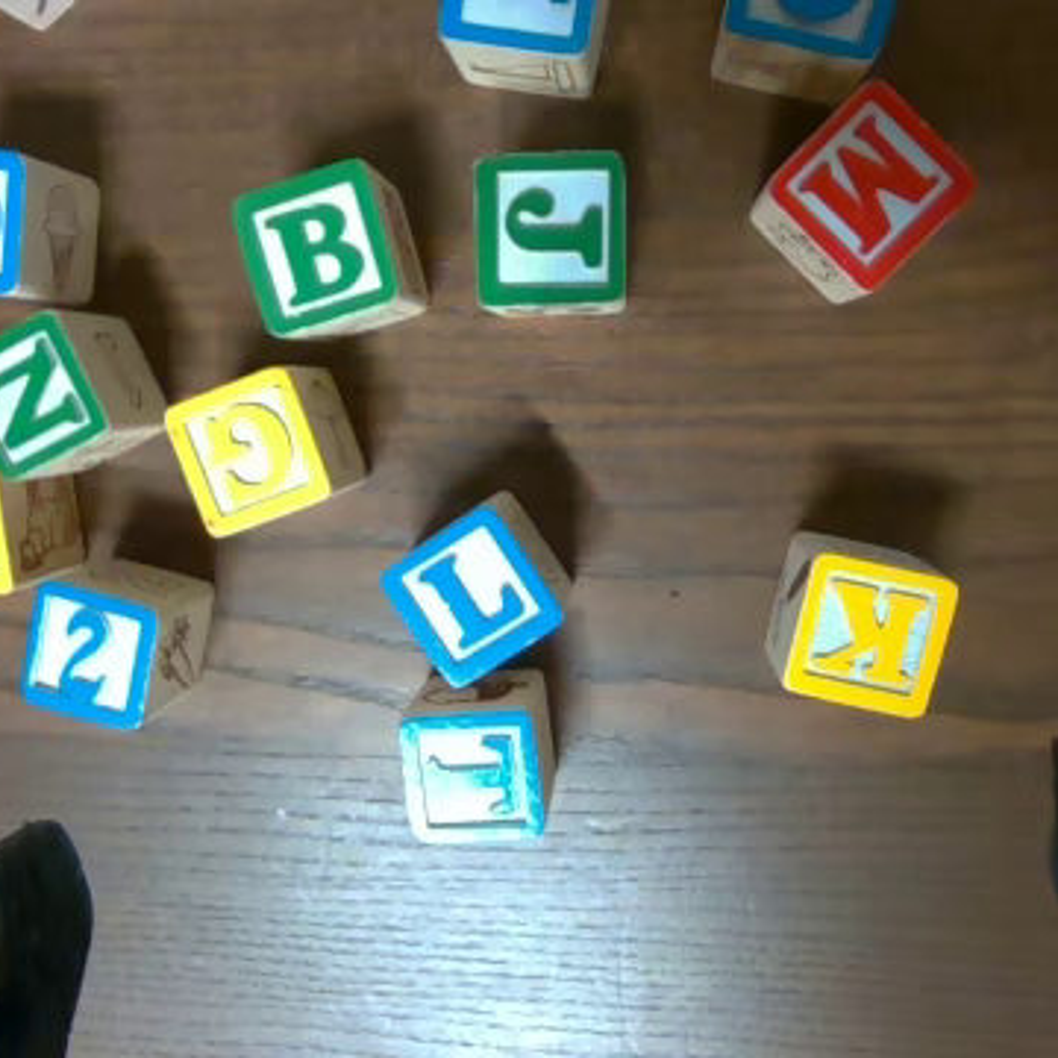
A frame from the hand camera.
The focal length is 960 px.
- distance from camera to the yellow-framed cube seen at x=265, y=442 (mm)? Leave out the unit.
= 203
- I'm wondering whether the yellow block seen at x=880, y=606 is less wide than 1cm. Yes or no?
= no
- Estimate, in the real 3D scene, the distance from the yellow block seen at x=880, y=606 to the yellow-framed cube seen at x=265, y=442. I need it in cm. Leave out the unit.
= 13.3
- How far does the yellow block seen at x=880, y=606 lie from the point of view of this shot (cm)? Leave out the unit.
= 19.5
